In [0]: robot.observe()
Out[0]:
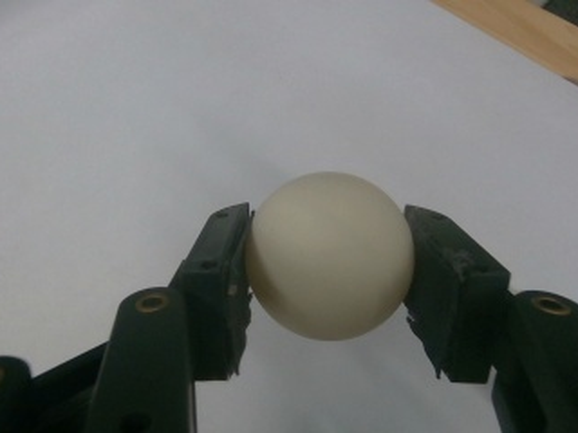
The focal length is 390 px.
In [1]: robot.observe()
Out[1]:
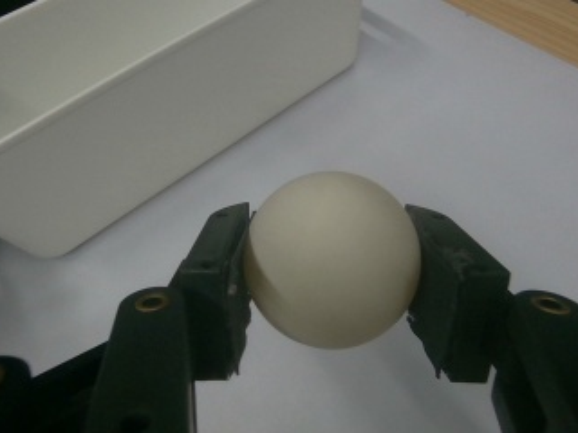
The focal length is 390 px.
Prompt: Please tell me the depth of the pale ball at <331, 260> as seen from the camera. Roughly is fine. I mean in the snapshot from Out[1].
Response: about 3 in

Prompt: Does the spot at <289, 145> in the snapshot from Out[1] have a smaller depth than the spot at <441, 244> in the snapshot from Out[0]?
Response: no

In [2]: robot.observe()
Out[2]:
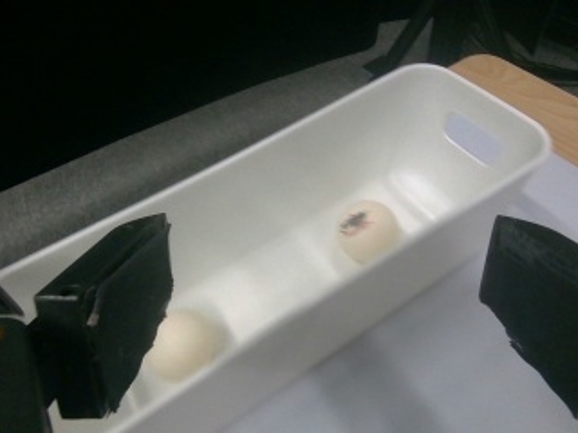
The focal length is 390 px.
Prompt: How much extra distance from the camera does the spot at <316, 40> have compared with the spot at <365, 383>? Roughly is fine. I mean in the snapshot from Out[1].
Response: about 2 in

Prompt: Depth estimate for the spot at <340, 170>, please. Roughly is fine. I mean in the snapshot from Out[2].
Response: about 11 in

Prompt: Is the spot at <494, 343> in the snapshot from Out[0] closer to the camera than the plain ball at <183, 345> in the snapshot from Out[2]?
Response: yes

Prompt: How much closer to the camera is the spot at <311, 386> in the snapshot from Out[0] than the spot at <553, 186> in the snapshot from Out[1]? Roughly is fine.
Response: 2 in

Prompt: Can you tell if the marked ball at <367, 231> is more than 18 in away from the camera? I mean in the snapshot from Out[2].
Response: no

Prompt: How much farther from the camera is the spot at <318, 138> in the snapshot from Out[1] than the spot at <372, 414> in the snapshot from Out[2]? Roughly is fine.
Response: 2 in

